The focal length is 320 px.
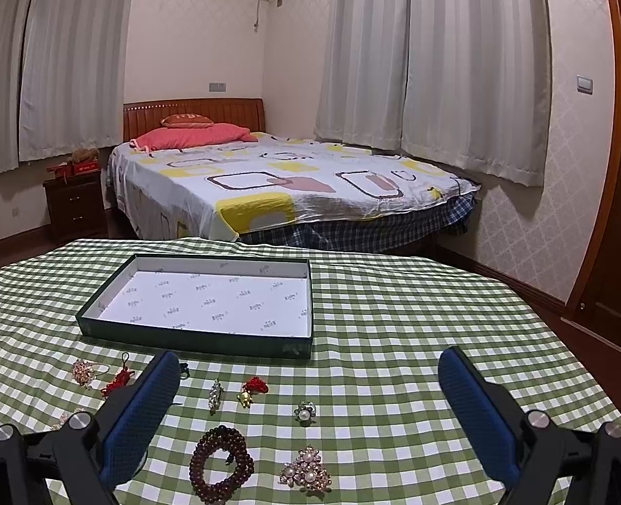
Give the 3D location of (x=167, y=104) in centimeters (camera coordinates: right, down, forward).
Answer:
(-119.9, -126.2, 229.2)

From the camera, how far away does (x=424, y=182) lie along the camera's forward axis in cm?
139.2

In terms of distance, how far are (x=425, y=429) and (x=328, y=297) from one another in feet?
0.895

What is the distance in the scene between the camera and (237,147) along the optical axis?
1932mm

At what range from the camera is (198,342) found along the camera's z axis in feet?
1.174

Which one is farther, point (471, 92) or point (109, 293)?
point (471, 92)

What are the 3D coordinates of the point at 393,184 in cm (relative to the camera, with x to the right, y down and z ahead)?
(34.4, -28.4, 126.8)

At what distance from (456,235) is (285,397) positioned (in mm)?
1707

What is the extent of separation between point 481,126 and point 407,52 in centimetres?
68.8

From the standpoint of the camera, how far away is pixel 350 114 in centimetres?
202.1

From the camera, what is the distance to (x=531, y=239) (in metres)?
1.398

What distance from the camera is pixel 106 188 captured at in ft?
7.102

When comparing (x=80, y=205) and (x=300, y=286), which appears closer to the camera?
(x=300, y=286)

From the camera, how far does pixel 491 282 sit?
1.911 feet

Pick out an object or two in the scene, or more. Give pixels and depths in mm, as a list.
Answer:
- pearl brooch (308,470): 221 mm

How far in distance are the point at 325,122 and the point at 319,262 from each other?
191.2cm

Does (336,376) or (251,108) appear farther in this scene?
(251,108)

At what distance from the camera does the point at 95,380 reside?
11.58 inches
